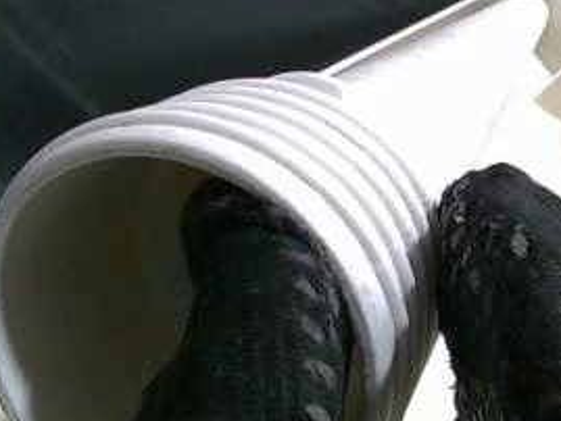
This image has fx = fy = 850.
From where the picture was taken, the point at (293,149) is about 84 millimetres away.
The photo places the point at (345,259) at a depth of 77 millimetres.
The vector from the point at (286,138) to the point at (26,382) has a length of 42 millimetres.
The point at (472,234) has a depth from the camera of 84 millimetres.
